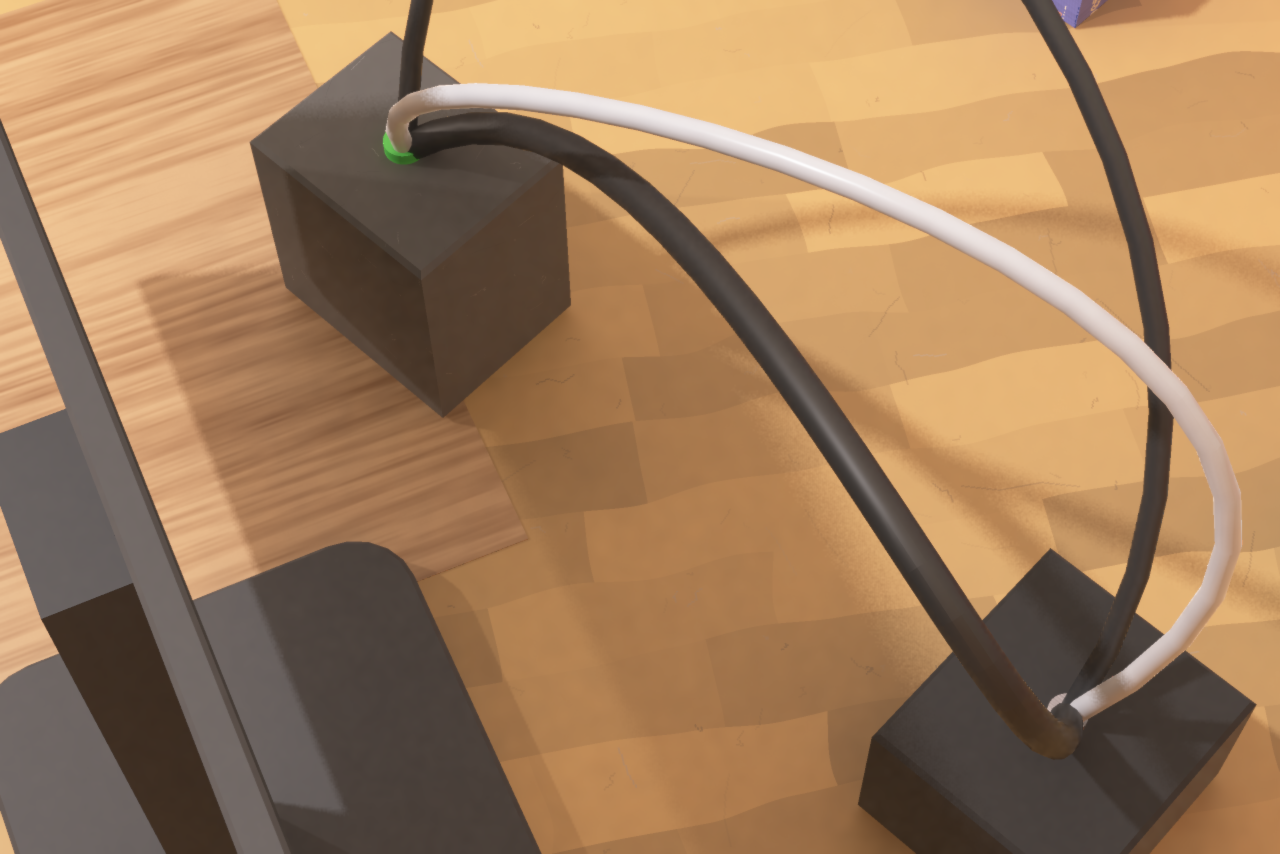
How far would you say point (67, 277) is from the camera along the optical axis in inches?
37.10

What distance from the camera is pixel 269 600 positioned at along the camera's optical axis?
85.4cm

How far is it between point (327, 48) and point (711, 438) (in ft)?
0.856

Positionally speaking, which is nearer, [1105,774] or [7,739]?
[1105,774]

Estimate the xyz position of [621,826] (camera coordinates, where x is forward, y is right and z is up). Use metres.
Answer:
(0.819, -0.007, -0.144)

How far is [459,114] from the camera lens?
2.708ft

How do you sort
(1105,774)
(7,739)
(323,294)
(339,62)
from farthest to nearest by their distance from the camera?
(339,62) → (323,294) → (7,739) → (1105,774)

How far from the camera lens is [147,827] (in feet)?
2.653

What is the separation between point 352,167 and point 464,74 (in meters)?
0.166

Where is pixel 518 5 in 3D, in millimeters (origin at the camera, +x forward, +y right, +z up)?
(1017, -54, 189)

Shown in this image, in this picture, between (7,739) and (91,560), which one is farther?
(7,739)

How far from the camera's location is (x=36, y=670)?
840mm

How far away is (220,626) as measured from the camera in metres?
0.849

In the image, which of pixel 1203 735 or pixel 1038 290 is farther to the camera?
pixel 1203 735

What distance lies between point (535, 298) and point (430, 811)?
0.212 metres

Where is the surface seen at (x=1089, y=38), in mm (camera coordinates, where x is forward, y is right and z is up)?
(1005, 199, 172)

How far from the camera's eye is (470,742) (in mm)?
825

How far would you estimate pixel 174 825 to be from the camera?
67.9 cm

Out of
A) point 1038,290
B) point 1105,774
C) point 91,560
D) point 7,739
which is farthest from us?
point 7,739

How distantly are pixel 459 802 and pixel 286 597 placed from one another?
0.107 meters

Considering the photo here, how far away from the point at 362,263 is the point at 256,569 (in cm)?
12.5

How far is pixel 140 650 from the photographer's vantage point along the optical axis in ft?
1.919

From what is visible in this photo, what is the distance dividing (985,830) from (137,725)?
0.945 ft
